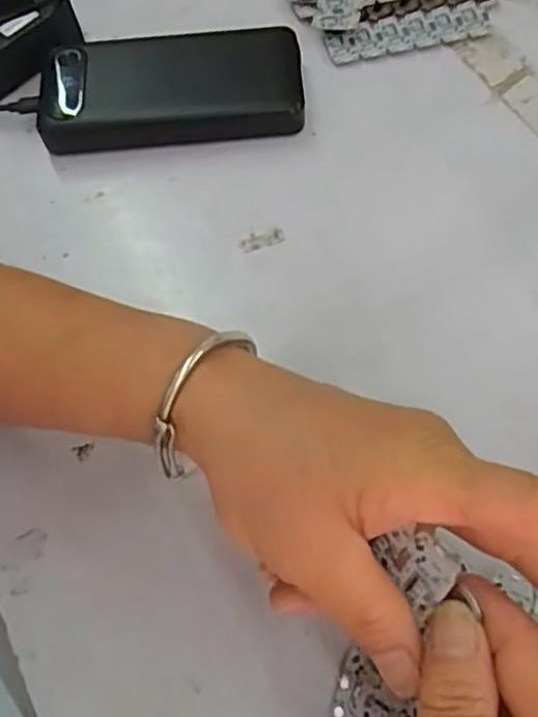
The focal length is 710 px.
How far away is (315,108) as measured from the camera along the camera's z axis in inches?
16.74

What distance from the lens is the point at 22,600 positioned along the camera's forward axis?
329mm

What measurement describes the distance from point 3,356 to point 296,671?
6.90 inches

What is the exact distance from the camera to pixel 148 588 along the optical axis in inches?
12.90

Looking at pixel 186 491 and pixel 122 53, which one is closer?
pixel 186 491

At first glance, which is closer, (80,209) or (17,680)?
(17,680)

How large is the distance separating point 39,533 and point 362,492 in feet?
0.605

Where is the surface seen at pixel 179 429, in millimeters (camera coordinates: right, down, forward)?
(-29, 22, 238)

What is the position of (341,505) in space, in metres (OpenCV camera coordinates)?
(0.022, 0.043, 0.218)

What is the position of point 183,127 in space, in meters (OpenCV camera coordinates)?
(-0.050, -0.137, 0.407)

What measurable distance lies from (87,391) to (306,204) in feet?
0.619

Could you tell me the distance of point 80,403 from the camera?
0.858 ft

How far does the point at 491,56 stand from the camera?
1.436ft

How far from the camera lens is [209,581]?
0.328 meters

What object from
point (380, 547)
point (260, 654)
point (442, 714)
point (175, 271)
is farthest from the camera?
point (175, 271)

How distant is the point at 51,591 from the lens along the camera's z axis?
0.329 m

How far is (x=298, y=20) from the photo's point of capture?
1.473ft

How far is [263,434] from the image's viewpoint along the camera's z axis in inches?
8.86

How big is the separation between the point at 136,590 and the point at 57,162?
247mm

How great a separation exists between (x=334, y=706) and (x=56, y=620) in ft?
0.404

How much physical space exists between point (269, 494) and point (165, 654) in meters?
0.132

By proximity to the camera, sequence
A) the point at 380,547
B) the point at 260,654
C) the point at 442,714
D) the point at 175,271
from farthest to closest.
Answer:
the point at 175,271 → the point at 260,654 → the point at 380,547 → the point at 442,714
